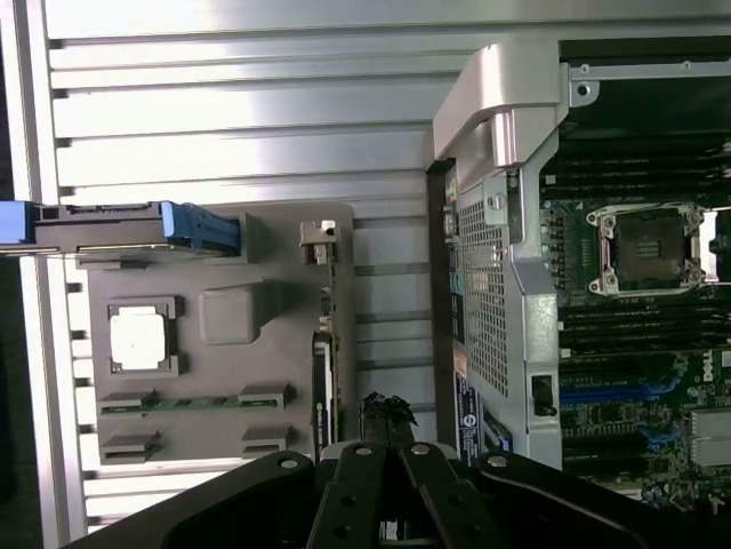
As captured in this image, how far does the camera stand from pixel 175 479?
1.247 ft

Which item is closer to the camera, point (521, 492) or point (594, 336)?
point (521, 492)

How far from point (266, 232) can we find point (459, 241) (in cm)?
15.6

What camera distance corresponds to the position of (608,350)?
0.367 m

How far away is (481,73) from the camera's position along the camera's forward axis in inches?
8.51

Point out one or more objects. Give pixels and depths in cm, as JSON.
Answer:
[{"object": "processor socket", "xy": [645, 245], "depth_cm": 36.4}]

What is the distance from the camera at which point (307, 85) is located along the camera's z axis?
1.221ft

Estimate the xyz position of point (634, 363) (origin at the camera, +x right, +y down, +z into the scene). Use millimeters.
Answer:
(223, 69, 368)

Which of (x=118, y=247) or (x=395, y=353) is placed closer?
(x=118, y=247)

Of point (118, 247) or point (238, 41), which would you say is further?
point (238, 41)

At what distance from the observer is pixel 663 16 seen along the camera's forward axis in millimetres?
375

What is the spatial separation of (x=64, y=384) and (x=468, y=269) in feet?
1.127

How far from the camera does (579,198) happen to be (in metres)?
0.362

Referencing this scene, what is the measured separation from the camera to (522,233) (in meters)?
0.228

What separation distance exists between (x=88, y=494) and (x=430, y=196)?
0.383 m

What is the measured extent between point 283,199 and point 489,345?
207 millimetres

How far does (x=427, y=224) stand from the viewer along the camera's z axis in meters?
0.378

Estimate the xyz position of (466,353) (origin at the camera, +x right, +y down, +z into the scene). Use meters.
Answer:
(0.073, 0.053, 0.323)
